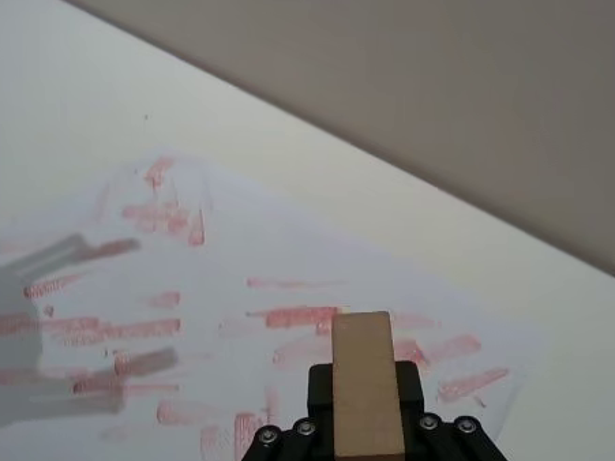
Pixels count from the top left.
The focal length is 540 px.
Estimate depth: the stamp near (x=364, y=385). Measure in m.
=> Looks like 0.145 m.
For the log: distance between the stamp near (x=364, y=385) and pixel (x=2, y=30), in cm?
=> Best guess: 49.4 cm.
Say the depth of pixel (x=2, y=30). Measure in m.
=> Approximately 0.489 m.
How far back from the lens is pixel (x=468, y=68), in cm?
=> The camera is 36.2 cm from pixel (x=468, y=68).
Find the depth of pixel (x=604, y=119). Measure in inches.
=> Approximately 12.5 in.
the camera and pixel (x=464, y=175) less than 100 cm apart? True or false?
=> True
